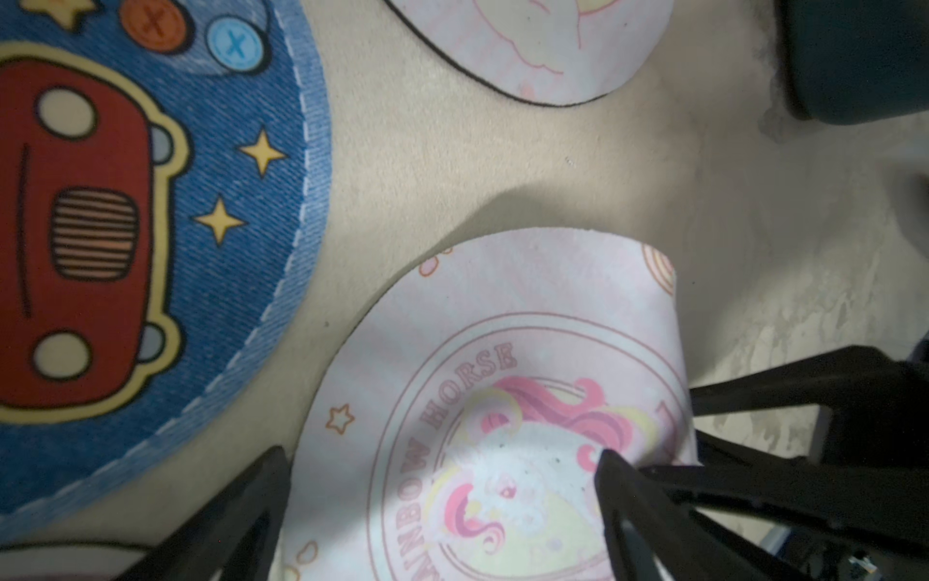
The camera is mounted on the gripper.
Q1. If a marble started at the blue coaster at (151, 201) and rolled straight toward the right edge of the photo, would it cross the photo's centre line?
A: no
B: yes
A1. B

Q2. If one sentence says the blue coaster at (151, 201) is not left of centre and another says the blue coaster at (151, 201) is not right of centre, which sentence is correct, the first or the second?
A: the first
B: the second
A2. B

